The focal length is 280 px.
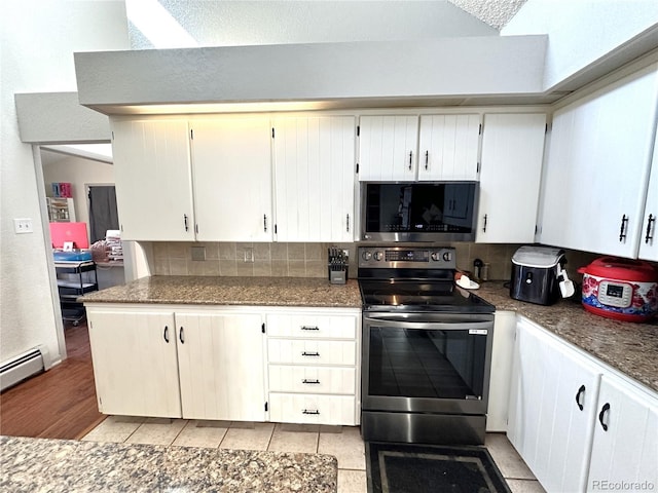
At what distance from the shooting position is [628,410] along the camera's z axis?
39.6 inches

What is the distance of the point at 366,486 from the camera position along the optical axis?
4.95ft

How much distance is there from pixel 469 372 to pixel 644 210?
1187 millimetres

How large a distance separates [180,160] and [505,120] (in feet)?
7.44

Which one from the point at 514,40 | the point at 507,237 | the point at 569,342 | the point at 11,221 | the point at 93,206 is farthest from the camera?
the point at 93,206

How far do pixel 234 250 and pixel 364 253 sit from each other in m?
1.10

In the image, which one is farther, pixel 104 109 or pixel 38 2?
pixel 38 2

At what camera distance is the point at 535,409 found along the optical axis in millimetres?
1494

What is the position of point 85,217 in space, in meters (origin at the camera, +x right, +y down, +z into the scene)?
(-4.77, -0.58, 5.45)

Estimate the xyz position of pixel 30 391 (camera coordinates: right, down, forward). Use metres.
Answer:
(-2.50, 1.22, 2.32)

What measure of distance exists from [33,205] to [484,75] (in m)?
3.73

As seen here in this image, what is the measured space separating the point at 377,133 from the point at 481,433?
2.06 meters

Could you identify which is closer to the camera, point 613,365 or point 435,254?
point 613,365

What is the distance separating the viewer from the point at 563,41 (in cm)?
148

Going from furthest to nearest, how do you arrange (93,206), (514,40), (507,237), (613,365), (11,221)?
(93,206)
(11,221)
(507,237)
(514,40)
(613,365)

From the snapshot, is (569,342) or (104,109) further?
(104,109)

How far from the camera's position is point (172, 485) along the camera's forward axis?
54cm

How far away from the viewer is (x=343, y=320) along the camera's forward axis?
1.74m

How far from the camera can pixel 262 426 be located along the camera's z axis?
1.94 metres

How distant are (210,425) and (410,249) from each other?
1.93 metres

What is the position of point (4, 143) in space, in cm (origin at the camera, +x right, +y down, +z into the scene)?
(-270, -86, 231)

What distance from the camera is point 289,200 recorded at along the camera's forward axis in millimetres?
2002

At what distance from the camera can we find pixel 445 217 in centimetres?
190
